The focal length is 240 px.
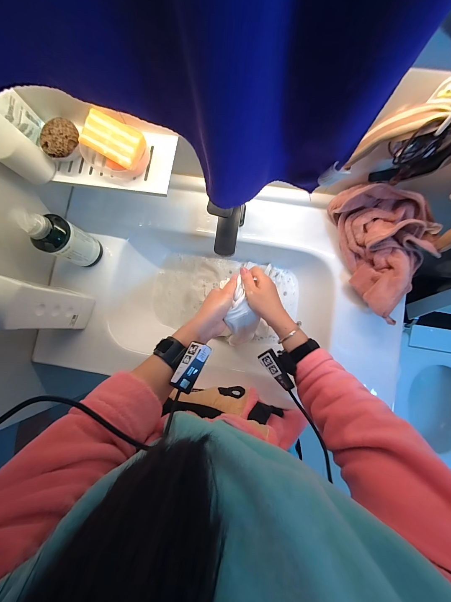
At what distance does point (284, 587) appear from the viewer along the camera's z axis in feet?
0.486

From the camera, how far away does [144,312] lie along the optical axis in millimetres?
626

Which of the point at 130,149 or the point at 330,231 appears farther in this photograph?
the point at 330,231

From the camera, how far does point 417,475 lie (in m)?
0.243

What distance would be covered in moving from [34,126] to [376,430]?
73.8 cm

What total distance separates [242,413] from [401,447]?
0.218 m

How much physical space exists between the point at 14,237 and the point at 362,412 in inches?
26.46

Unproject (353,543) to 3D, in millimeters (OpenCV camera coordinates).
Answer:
(90, 170, 169)

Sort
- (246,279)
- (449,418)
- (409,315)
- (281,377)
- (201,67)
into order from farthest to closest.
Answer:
1. (449,418)
2. (409,315)
3. (246,279)
4. (281,377)
5. (201,67)

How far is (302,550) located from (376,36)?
1.043 feet

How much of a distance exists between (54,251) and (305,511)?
54.2 centimetres

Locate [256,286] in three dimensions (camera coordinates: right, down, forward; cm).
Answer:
(5.8, -2.7, 45.2)

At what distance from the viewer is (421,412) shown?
102.7cm

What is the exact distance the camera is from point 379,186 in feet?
1.396

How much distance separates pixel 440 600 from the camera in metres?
0.140

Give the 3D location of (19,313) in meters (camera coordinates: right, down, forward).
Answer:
(-0.318, 0.019, 0.377)

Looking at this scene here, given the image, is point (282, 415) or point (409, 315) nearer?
point (282, 415)

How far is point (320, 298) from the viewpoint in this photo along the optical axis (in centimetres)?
57.9

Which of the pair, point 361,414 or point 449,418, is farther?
point 449,418

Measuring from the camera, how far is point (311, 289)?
600mm

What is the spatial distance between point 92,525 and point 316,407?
0.300 metres

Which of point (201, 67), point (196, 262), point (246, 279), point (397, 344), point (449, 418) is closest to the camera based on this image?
point (201, 67)

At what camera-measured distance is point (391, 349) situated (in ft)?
1.693
